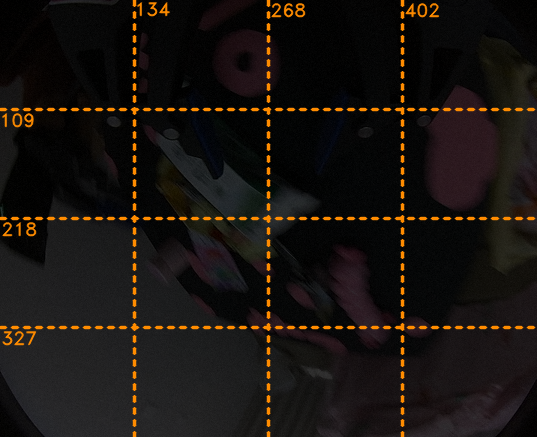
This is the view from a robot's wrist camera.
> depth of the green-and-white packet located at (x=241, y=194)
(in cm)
14.6 cm
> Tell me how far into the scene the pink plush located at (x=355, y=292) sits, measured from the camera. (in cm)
18.1 cm
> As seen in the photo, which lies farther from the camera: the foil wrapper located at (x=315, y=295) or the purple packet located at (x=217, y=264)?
the purple packet
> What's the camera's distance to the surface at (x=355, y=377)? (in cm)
33.4 cm
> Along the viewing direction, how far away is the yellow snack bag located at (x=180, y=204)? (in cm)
21.0 cm
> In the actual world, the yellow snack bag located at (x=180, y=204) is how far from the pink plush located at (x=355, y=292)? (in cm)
20.3 cm
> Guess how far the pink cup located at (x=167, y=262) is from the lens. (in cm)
30.7 cm
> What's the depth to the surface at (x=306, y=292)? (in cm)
25.2 cm
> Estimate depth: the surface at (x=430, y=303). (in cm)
17.1 cm
